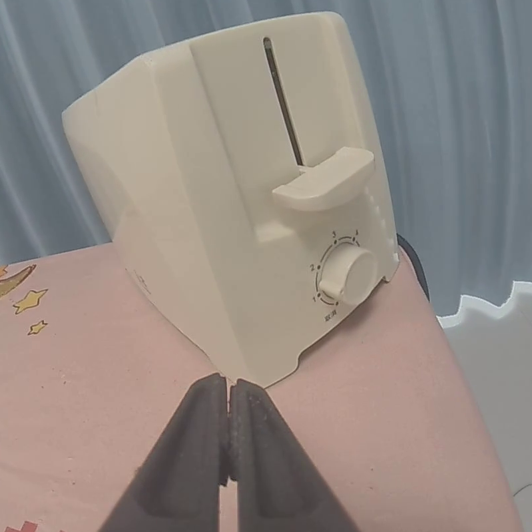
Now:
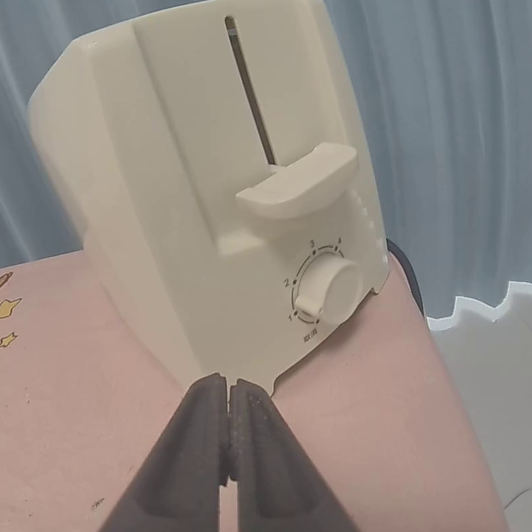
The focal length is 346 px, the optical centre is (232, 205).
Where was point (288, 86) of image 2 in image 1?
[315, 97]
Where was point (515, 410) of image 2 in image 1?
[517, 407]
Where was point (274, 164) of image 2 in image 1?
[302, 164]
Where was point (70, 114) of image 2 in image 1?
[129, 119]
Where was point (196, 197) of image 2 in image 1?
[240, 192]
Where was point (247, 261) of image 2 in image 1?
[279, 248]
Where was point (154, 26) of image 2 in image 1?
[207, 46]
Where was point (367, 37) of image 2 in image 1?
[376, 40]
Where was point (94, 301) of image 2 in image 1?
[121, 290]
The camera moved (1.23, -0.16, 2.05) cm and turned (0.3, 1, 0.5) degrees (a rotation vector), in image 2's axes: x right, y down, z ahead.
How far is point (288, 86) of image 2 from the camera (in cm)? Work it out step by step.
Same point in image 1: (315, 97)
Lens distortion: small
Without the rotation = (315, 97) rotated by (-0.3, -1, -0.5) degrees = (308, 99)
Shift in x = 308 - 288 = 20 px
Pixels from centre = 308 - 232 = 76 px
Depth = (focal length * move right - pixels from centre * move ahead) / shift = (346 * 1.23 - 76 * 2.05) / 20 = (425.58 - 155.8) / 20 = 269.78 / 20 = 13.5 cm
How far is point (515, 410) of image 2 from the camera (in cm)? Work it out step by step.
Same point in image 1: (517, 407)
Lens distortion: too large to triangulate
Depth ~ 64.8 cm
